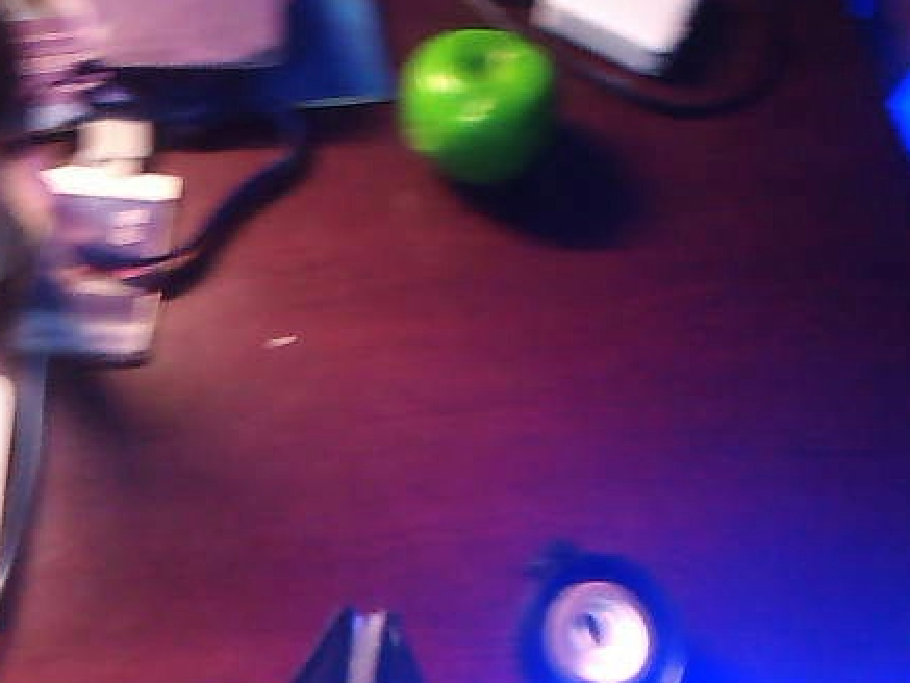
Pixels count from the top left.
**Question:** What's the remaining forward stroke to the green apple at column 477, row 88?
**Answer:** Roughly 0.384 m.

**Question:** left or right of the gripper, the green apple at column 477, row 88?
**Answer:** Right.

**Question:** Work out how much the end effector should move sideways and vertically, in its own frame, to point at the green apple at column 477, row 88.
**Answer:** Right 0.016 m / down 0.078 m.

